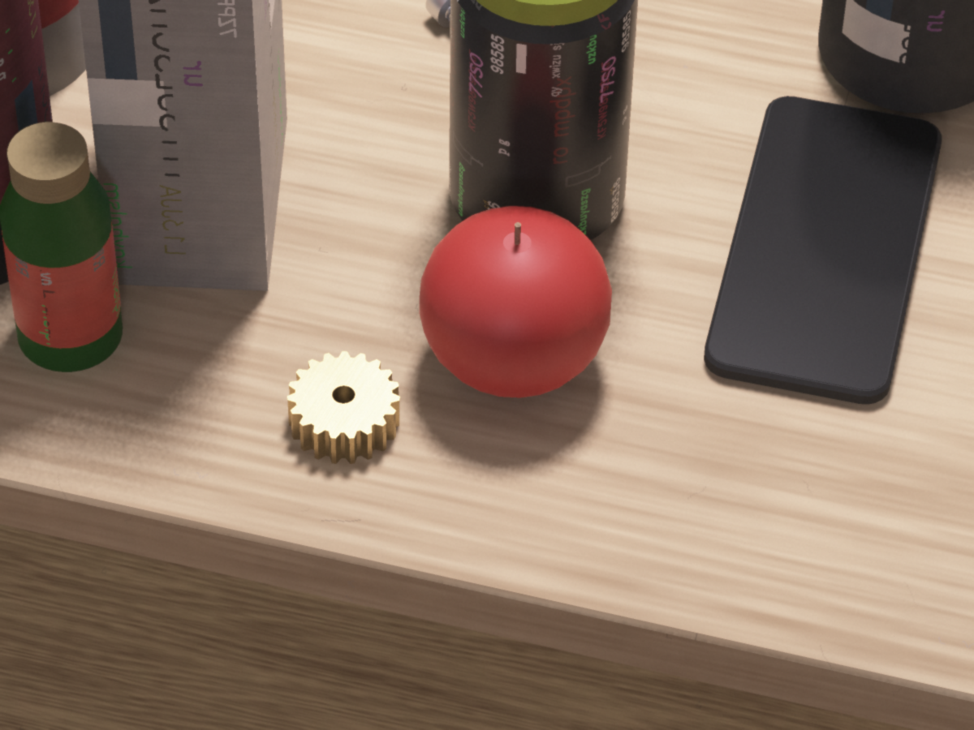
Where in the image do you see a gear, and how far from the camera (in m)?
(343, 407), 1.324 m

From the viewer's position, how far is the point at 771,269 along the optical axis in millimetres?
1383

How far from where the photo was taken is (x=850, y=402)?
1.350 m

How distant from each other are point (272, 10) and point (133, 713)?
0.825 m

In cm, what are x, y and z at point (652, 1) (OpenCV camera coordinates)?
(7.2, -15.9, 149.2)

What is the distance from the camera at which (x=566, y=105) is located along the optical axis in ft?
4.346

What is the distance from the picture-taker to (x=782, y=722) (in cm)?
208.2

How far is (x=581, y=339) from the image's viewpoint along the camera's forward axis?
4.303ft

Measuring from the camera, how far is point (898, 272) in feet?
4.535

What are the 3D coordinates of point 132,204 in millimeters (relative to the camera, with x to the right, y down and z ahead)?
(-139, -63, 1345)

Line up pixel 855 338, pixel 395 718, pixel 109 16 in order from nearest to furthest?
1. pixel 109 16
2. pixel 855 338
3. pixel 395 718

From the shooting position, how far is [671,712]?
2.085 metres

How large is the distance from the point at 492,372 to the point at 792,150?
0.632 feet

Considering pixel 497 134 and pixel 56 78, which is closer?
pixel 497 134

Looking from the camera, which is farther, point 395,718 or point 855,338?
point 395,718

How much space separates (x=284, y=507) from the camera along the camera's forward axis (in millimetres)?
1313

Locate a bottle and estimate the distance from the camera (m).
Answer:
[59,251], 1.299 m

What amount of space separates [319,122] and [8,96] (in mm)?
172

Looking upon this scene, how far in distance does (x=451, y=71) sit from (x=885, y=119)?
0.202 m
